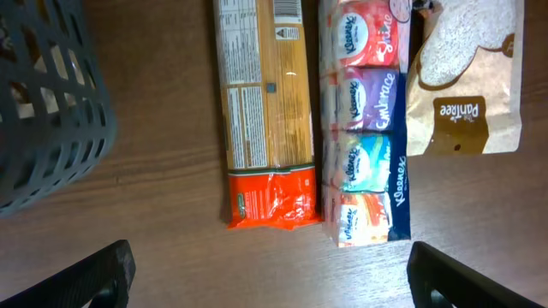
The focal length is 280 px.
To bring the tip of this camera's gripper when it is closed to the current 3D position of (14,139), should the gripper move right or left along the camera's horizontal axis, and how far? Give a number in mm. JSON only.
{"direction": "left", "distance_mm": 118}

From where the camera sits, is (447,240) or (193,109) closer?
(193,109)

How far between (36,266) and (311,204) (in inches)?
11.35

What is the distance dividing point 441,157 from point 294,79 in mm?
195

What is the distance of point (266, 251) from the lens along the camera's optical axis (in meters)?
0.30

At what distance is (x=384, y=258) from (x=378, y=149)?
15.6cm

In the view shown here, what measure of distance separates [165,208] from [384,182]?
0.22 m

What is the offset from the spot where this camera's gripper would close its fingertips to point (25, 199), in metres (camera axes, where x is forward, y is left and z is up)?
(0.059, 0.137, 0.009)

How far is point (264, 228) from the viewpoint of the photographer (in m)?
0.30

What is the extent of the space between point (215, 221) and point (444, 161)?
26.6 cm

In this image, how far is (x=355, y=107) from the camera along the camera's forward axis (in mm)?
234

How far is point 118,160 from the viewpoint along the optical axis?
28.1 centimetres

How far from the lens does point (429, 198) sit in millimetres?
318

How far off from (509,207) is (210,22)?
400 millimetres

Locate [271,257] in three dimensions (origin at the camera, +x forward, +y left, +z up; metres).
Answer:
(0.305, 0.001, -0.115)

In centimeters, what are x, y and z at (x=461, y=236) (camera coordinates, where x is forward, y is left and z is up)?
(32.7, -22.6, -9.9)

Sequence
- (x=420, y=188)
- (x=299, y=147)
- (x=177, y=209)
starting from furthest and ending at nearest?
1. (x=420, y=188)
2. (x=177, y=209)
3. (x=299, y=147)

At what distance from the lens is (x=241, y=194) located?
10.43 inches

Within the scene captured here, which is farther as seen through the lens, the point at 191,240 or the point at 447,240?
the point at 447,240

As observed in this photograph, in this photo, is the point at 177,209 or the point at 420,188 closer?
the point at 177,209

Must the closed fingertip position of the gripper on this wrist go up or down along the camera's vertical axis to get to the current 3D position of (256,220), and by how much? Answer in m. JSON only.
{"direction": "down", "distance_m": 0.030}

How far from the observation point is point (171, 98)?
11.02 inches

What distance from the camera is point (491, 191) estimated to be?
325mm

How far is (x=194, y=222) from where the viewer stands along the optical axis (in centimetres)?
29.4

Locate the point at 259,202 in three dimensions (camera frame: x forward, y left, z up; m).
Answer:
(0.265, 0.012, -0.047)

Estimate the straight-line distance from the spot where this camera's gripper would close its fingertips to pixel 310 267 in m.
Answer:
0.24

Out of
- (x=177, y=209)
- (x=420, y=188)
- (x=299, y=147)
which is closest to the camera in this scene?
(x=299, y=147)
